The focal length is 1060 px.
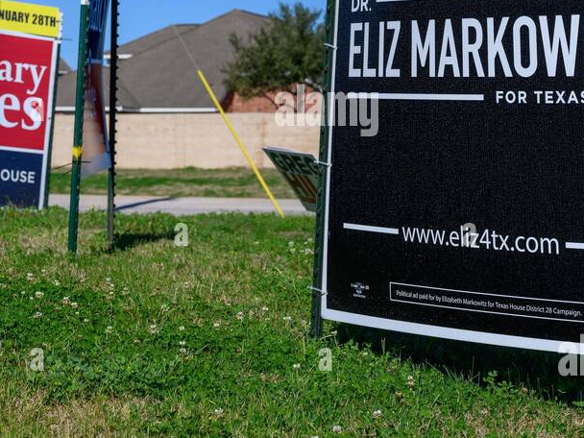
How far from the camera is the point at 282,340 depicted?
715 cm

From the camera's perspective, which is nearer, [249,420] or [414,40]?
[249,420]

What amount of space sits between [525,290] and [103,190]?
2140 cm

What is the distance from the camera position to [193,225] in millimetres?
14623

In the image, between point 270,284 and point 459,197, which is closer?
point 459,197

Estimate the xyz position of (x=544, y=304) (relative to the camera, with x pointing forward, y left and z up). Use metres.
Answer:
(6.03, -1.44, -0.49)

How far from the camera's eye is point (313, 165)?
10735mm

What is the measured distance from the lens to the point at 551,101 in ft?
19.8

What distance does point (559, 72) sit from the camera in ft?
19.7

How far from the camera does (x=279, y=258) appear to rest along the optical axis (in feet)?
34.9

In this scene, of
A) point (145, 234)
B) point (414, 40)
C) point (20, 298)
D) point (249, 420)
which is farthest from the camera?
point (145, 234)

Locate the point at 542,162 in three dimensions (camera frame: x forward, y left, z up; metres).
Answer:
(6.06, -1.45, 0.32)

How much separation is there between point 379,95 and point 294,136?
32194 mm

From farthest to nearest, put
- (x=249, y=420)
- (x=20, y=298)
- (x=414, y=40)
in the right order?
(x=20, y=298) → (x=414, y=40) → (x=249, y=420)

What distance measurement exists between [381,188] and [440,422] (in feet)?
5.48

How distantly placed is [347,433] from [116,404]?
3.99 feet

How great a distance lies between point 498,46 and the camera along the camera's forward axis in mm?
6221

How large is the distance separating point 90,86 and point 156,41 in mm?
57525

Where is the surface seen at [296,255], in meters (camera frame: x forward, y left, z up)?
(10.84, -0.05, -0.37)

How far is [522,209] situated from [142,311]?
119 inches

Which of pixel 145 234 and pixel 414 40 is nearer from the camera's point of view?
pixel 414 40

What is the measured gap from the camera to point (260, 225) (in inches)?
633

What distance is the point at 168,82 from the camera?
59.5 metres
